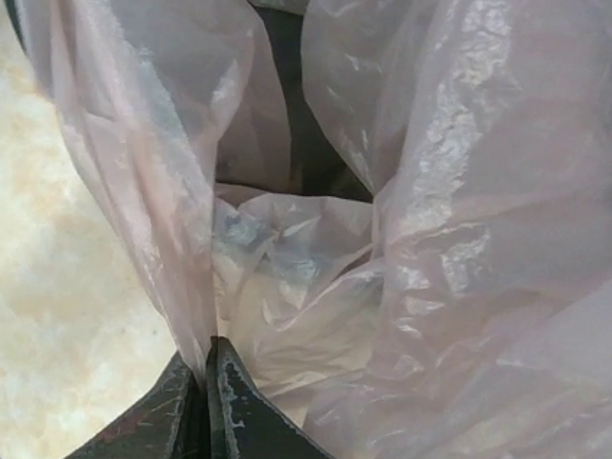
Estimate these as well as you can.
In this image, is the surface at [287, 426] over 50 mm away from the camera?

yes

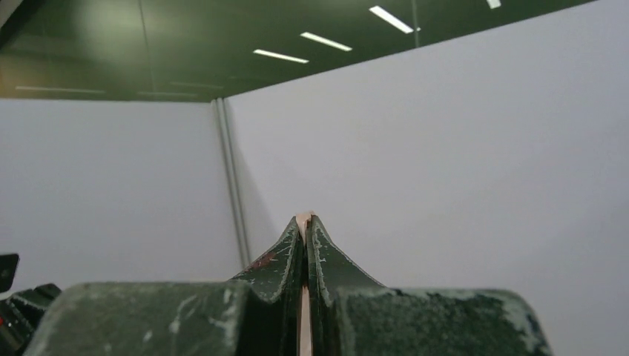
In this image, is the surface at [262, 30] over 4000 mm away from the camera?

no

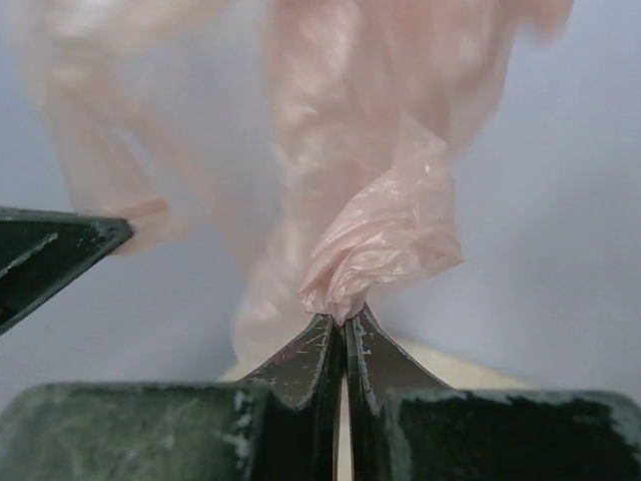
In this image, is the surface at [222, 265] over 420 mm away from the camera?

yes

